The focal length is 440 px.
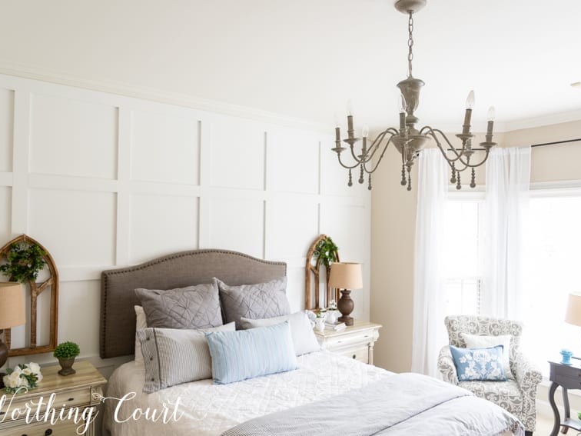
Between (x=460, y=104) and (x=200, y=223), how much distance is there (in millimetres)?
2374

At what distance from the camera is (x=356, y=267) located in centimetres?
418

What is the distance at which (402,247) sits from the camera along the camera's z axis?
4.68 meters

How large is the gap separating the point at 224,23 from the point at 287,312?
221 cm

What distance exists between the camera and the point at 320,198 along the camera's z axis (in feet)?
14.8

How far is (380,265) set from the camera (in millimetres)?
4870

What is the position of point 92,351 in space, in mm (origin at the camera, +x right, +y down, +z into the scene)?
(-1400, 940, 3121)

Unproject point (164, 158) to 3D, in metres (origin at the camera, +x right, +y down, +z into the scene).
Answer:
(-0.99, -0.46, 3.45)

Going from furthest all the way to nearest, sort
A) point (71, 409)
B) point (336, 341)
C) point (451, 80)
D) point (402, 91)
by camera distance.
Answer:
point (336, 341) > point (451, 80) > point (71, 409) > point (402, 91)

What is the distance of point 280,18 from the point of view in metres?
2.19

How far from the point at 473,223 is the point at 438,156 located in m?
0.75

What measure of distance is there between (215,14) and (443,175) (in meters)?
2.98

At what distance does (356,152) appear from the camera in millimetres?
4882

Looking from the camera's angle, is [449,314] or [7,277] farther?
[449,314]

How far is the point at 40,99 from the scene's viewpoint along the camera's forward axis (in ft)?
9.65

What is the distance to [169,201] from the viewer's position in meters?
3.48

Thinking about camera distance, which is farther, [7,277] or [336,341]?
[336,341]

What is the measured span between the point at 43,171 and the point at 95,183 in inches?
13.2

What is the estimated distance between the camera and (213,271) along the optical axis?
3.59m

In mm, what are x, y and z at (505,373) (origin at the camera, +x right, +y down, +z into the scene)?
(1718, 1243, 3579)

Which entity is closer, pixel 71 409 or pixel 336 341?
pixel 71 409

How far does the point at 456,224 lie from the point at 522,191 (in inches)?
26.4

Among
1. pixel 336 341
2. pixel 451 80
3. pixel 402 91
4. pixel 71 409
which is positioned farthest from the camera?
pixel 336 341
